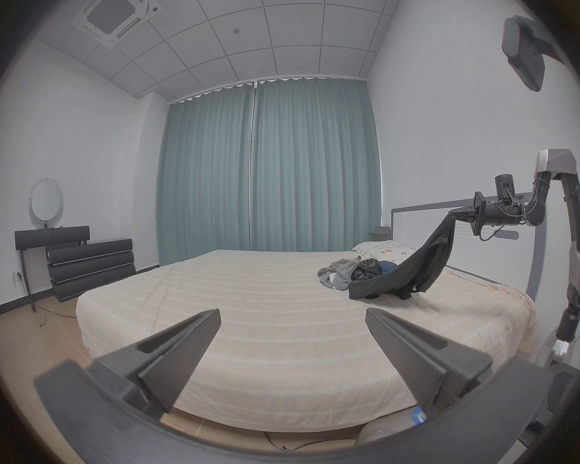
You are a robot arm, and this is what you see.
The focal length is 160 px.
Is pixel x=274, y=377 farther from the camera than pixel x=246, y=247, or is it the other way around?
pixel x=246, y=247
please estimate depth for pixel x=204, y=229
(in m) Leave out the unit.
2.08
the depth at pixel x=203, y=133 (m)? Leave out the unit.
2.00
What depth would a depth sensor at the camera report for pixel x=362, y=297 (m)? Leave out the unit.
0.60
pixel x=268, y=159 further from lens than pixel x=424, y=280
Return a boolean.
true
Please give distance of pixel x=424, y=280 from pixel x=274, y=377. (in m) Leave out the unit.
0.55
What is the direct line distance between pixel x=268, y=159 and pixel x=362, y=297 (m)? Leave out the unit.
1.91
